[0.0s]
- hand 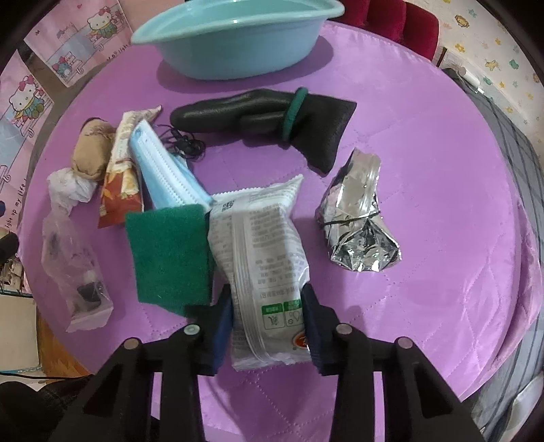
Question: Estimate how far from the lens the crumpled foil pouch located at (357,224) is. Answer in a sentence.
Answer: From the lens, the crumpled foil pouch located at (357,224) is about 116 mm away.

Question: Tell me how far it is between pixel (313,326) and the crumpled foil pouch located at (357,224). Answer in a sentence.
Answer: A straight line from pixel (313,326) to the crumpled foil pouch located at (357,224) would be 66 mm long.

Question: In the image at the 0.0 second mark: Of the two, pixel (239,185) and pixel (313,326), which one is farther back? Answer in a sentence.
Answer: Ranking pixel (239,185) and pixel (313,326) by depth, the farther comes out as pixel (239,185).

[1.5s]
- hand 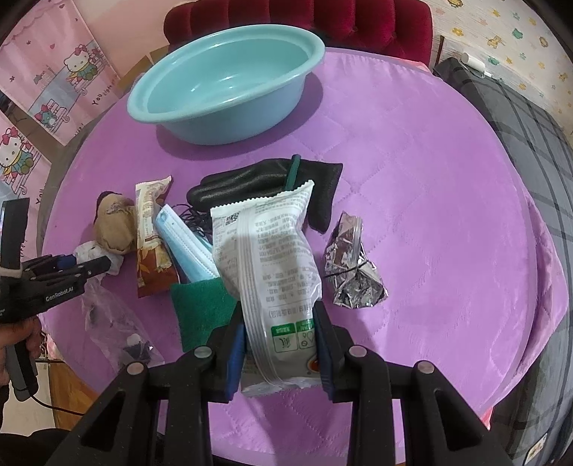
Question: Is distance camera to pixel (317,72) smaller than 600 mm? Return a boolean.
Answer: true

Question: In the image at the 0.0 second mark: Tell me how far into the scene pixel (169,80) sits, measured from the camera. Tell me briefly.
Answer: The range from the camera to pixel (169,80) is 210 mm.

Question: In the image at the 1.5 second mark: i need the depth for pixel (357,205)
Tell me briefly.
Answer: Pixel (357,205) sits 226 mm from the camera.

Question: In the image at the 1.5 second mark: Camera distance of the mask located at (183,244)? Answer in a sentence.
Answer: Relative to the camera, the mask located at (183,244) sits at a depth of 191 mm.

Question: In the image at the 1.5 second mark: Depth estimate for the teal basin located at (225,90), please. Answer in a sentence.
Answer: From where the picture was taken, the teal basin located at (225,90) is about 331 mm away.

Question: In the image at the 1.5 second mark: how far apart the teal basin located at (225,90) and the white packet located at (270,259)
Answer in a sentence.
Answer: The teal basin located at (225,90) and the white packet located at (270,259) sit about 354 mm from each other.

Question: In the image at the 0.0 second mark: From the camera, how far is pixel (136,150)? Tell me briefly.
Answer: The range from the camera to pixel (136,150) is 128 mm.

